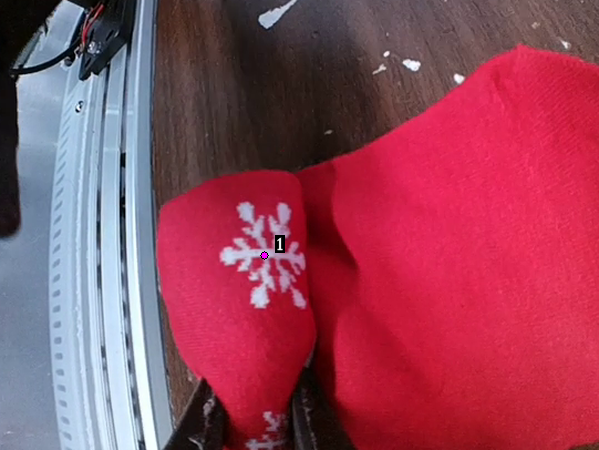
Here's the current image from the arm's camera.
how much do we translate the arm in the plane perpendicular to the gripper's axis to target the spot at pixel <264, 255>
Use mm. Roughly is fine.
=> right by 1 / up by 41
